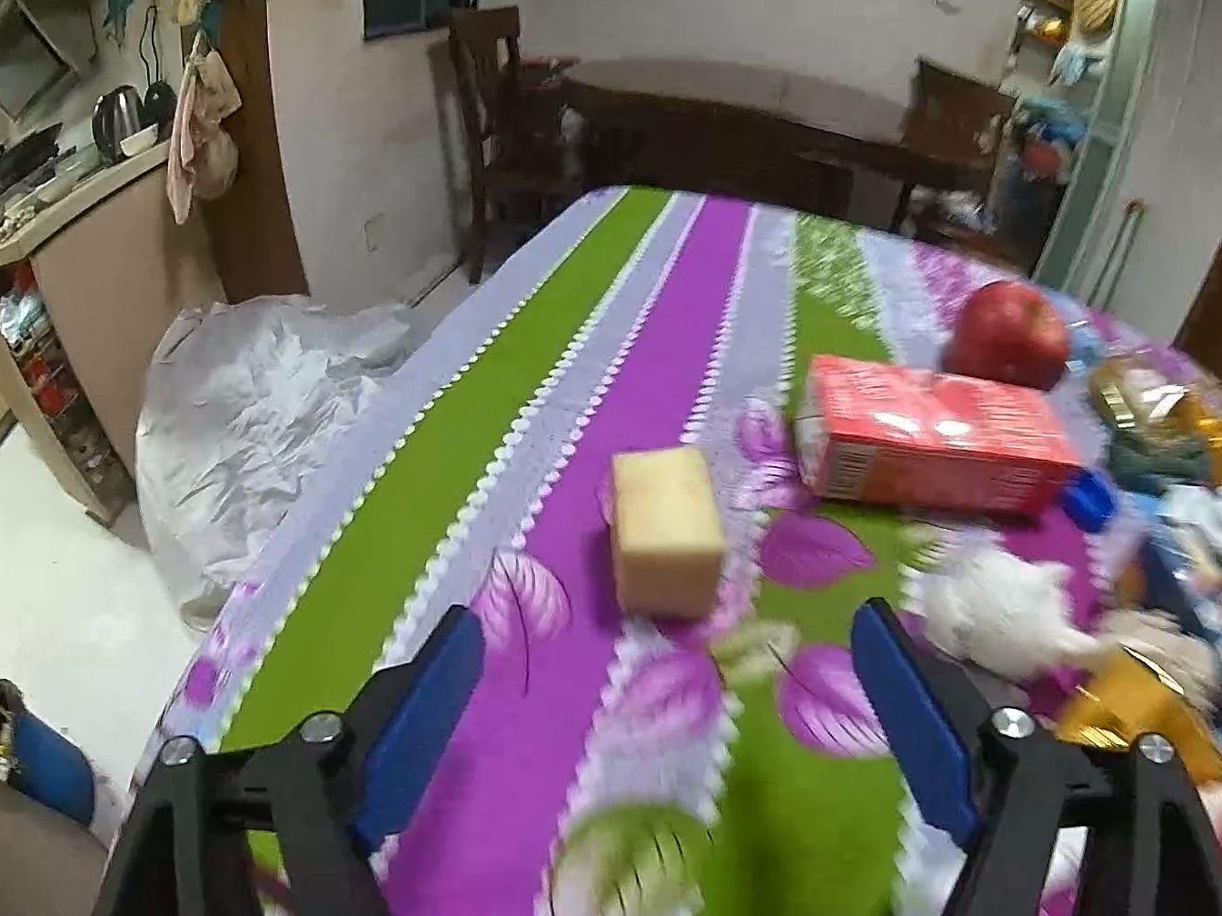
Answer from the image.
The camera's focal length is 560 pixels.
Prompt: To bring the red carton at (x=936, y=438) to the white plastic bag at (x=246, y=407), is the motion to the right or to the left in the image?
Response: left

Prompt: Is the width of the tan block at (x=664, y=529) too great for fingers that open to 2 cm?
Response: yes

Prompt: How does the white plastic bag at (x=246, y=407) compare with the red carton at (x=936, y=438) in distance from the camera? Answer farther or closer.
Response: farther

